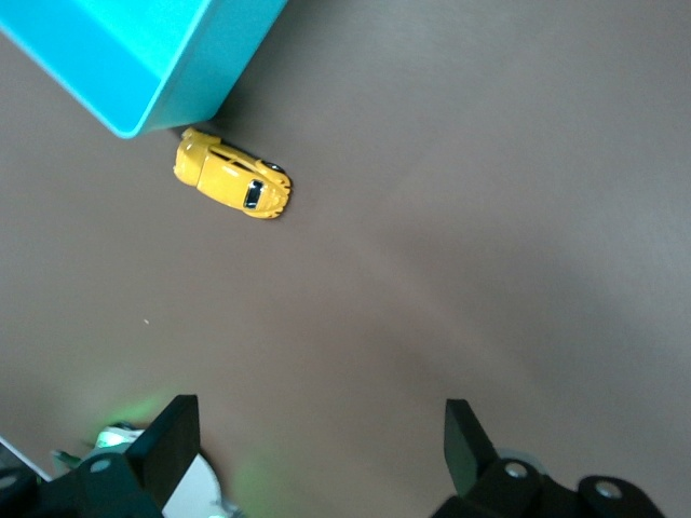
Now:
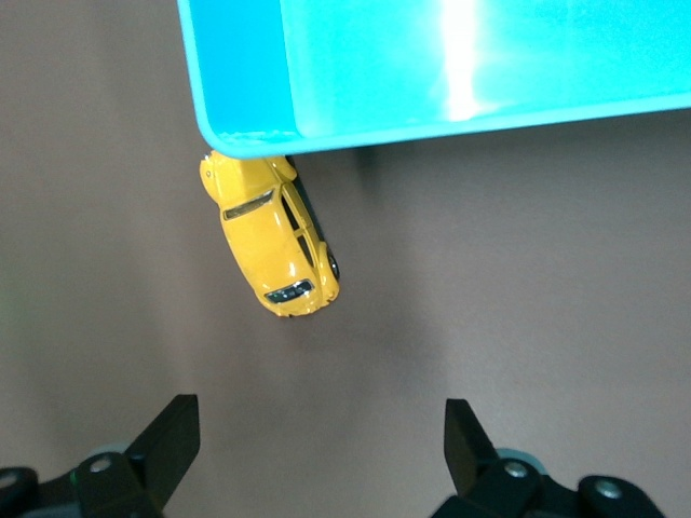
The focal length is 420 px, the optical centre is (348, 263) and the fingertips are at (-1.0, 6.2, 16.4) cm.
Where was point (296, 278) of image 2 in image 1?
[248, 183]
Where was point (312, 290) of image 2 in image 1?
[264, 185]
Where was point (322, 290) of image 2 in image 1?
[271, 182]
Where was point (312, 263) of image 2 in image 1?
[251, 170]
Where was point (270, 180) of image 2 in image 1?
[202, 150]
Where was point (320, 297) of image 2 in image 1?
[276, 187]
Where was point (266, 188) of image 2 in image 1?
[202, 153]
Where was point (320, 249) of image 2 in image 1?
[256, 162]
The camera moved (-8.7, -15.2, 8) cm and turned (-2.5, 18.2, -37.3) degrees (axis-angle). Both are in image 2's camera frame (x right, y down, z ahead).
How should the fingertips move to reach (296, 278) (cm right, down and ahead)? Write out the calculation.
In image 1: (248, 183)
Lens distortion: small
Corrected for the turn = (248, 183) rotated by (2.5, -18.2, 37.3) degrees = (187, 60)
Parallax in y = 60 - 278 = -218 px
Pixels from centre = 60 - 263 = -203 px
Depth = (focal length × move down - pixels from centre × move ahead) / parallax = (420 × (-15.2) - (-203) × 8) / (-218) = (-6384 - (-1624)) / (-218) = -4760 / (-218) = 21.8 cm
Right of the camera = (x - centre x) × depth / focal length = (296 - 348) × 21.8 / 420 = -2.7 cm
Down from the camera = (y - centre y) × depth / focal length = (278 - 263) × 21.8 / 420 = 0.8 cm
Offset = (right, down, depth) - fingertips = (-2.7, 0.8, 21.8) - (-1.0, 6.2, 16.4) = (-1.7, -5.4, 5.4) cm
Between the fingers? no
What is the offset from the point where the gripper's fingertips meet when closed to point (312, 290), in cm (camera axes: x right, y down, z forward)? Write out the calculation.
In image 1: (264, 185)
Lens distortion: small
Corrected for the turn = (264, 185) rotated by (2.5, -18.2, 37.3) degrees = (201, 74)
Parallax in y = 74 - 290 = -216 px
Pixels from centre = 74 - 263 = -189 px
Depth = (focal length × move down - pixels from centre × move ahead) / parallax = (420 × (-15.2) - (-189) × 8) / (-216) = (-6384 - (-1512)) / (-216) = -4872 / (-216) = 22.6 cm
Right of the camera = (x - centre x) × depth / focal length = (312 - 348) × 22.6 / 420 = -1.9 cm
Down from the camera = (y - centre y) × depth / focal length = (290 - 263) × 22.6 / 420 = 1.5 cm
Offset = (right, down, depth) - fingertips = (-1.9, 1.5, 22.6) - (-1.0, 6.2, 16.4) = (-0.9, -4.7, 6.2) cm
Between the fingers? no
